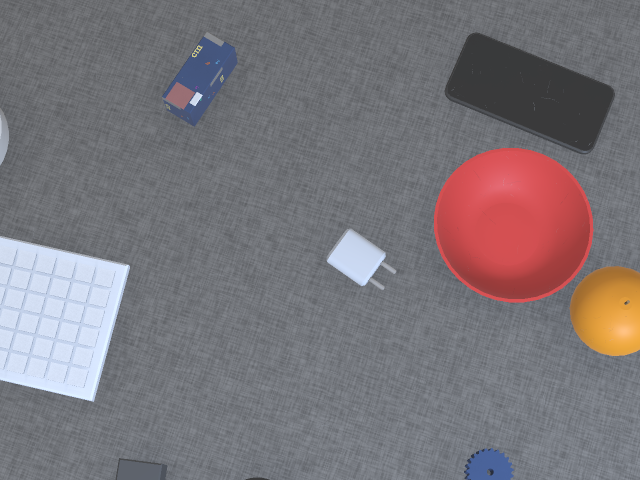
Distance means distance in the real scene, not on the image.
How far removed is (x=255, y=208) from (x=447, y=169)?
0.188 metres

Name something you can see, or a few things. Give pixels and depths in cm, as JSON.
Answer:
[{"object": "box", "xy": [200, 78], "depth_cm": 113.3}, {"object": "gear", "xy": [490, 464], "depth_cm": 106.9}]

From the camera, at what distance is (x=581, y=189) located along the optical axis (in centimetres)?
110.5

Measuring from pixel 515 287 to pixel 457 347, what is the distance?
0.077 metres

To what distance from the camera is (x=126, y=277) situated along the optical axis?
112.5 cm

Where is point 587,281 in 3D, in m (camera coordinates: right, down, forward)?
(0.240, 0.037, 1.074)

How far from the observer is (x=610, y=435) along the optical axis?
1.097 m

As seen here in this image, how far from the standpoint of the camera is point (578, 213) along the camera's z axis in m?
1.112

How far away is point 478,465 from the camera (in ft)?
3.508

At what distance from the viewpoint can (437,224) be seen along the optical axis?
1.098 m

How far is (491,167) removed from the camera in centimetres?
112.8

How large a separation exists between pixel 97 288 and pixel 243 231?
0.481 feet

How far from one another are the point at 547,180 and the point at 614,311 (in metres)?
0.149

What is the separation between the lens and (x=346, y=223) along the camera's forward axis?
1.142 meters

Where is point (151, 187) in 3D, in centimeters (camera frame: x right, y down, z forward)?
(-16.2, -5.0, 115.1)
